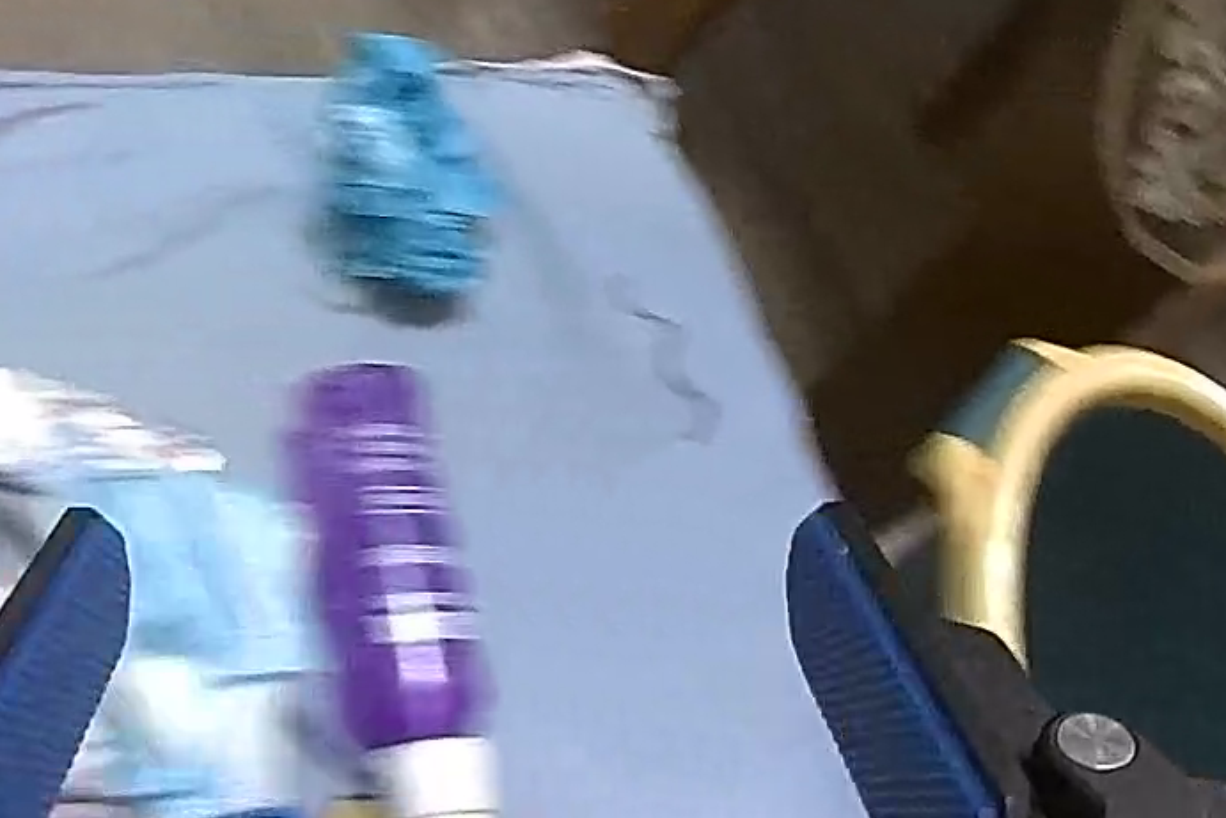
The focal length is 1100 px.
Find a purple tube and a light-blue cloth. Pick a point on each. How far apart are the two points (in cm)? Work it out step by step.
Purple tube: pixel (407, 675), depth ≈ 21.9 cm
Light-blue cloth: pixel (112, 235), depth ≈ 29.0 cm
Offset in the image plane ≈ 12.6 cm
Depth offset = 29.0 - 21.9 = 7.1 cm
Straight-line distance = sqrt(offset in the image plane^2 + depth offset^2) = sqrt(12.6^2 + 7.1^2) = 14.5 cm
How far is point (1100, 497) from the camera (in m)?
0.39
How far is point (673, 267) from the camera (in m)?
0.34
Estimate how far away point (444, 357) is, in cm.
29.8
